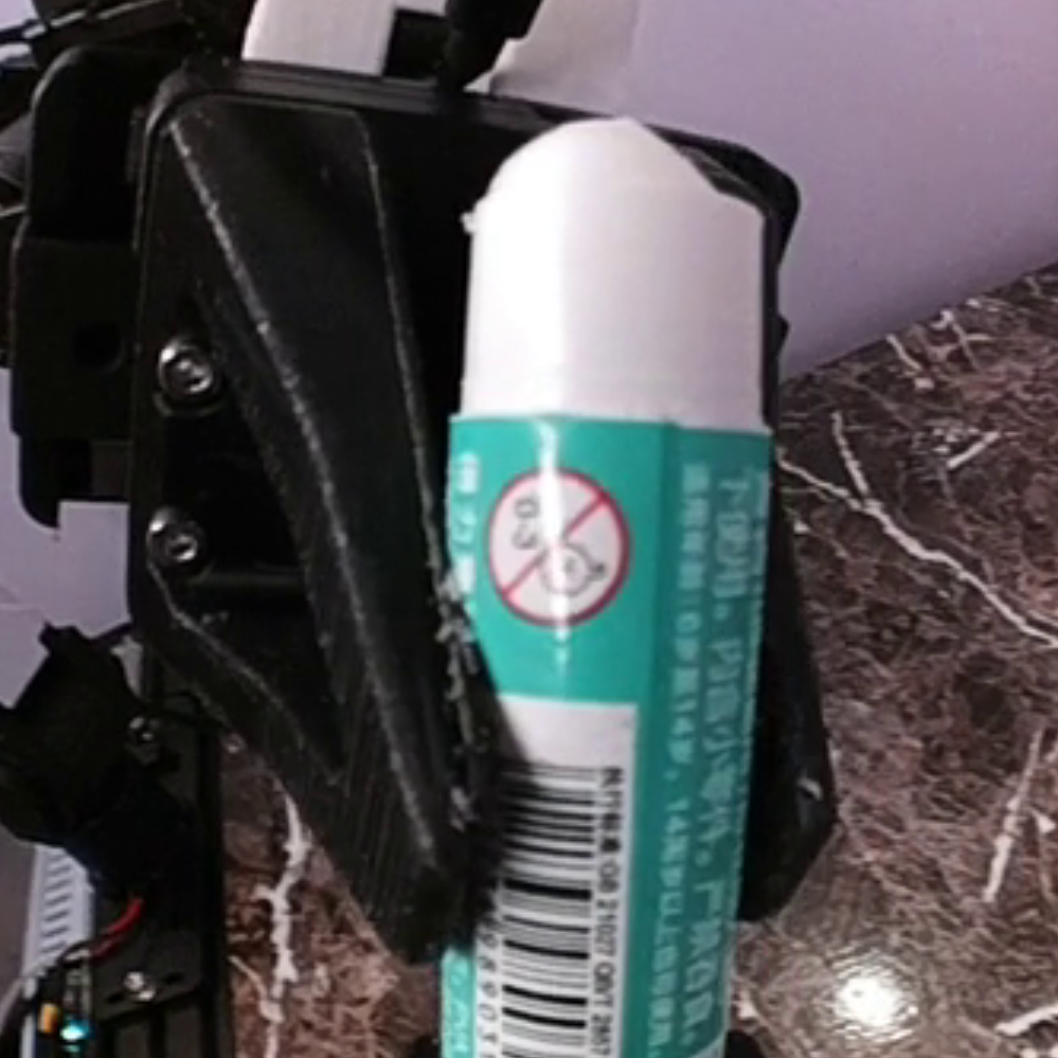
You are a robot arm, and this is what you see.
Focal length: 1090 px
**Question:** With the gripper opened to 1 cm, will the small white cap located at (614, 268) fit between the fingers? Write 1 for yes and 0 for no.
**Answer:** 0

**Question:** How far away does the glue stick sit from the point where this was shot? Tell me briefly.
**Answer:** It's roughly 6.7 cm from the lens.

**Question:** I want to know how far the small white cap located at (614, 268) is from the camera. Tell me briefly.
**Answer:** That's 7.0 cm.

